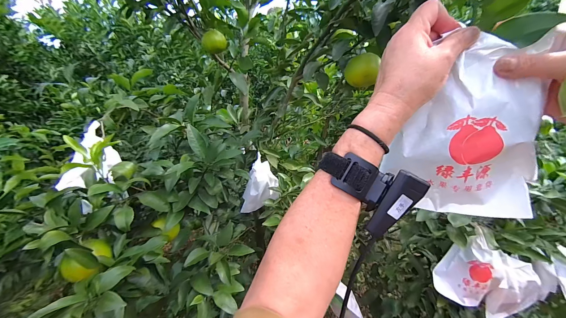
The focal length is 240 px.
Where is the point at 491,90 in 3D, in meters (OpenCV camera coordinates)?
(0.195, -0.064, 0.226)

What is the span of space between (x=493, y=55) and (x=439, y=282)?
516 millimetres

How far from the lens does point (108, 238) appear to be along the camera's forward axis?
0.424m

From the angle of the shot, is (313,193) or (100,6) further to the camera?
(100,6)

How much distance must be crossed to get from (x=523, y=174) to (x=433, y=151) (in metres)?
0.093

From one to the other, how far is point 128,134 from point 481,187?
64.5cm

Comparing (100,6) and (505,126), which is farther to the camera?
(100,6)

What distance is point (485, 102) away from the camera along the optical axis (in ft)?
0.743

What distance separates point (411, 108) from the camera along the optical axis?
0.741 feet

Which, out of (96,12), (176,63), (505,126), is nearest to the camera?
(505,126)

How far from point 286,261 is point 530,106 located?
0.868 ft

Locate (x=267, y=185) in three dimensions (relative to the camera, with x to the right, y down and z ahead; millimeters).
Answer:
(-46, 77, 702)

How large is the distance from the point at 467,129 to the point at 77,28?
270.9cm

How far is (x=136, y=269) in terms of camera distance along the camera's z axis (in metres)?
0.370

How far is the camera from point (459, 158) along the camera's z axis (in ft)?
0.791

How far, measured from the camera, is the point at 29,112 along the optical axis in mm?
1721

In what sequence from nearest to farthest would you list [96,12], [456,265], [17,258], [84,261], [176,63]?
[84,261]
[456,265]
[17,258]
[176,63]
[96,12]

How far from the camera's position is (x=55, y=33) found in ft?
6.035

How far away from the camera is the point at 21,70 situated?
6.085ft

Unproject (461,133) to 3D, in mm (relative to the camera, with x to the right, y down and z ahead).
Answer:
(173, -25, 235)

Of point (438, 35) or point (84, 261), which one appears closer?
point (438, 35)

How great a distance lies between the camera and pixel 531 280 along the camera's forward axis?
524mm

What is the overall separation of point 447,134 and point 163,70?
4.666ft
